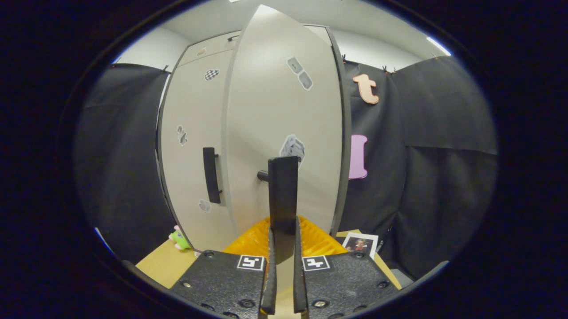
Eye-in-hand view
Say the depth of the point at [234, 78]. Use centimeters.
26.8cm
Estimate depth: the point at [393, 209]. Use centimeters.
87.3cm
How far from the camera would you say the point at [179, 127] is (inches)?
11.8in
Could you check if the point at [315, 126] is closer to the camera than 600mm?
yes
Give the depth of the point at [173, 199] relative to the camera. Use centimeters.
34.7cm
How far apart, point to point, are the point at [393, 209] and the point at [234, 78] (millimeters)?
1359mm
